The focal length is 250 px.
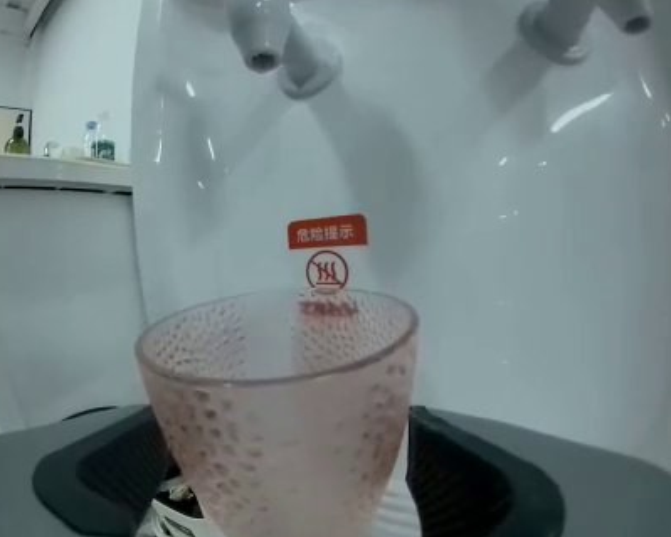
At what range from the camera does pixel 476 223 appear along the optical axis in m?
0.089

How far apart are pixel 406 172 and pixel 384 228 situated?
0.88 inches

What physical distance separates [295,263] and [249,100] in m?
0.085

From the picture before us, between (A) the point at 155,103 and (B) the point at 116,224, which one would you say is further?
(B) the point at 116,224

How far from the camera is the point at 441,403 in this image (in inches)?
3.85

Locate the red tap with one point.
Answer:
[258, 10]

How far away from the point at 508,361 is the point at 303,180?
11.0 centimetres

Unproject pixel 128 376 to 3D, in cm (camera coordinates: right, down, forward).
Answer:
(-51.6, 27.7, 47.7)

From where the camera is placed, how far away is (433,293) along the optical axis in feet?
0.314

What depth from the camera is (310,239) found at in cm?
10.7

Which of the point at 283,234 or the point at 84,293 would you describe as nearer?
the point at 283,234

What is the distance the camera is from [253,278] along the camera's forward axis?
0.379 ft

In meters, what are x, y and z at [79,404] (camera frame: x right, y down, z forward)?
(-0.560, 0.311, 0.344)

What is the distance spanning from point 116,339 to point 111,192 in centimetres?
35.6

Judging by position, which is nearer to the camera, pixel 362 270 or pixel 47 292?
pixel 362 270

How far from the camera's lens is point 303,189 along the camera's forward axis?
106 millimetres

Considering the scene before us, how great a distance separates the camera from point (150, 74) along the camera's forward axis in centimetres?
9.3

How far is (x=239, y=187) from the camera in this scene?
11.3 centimetres
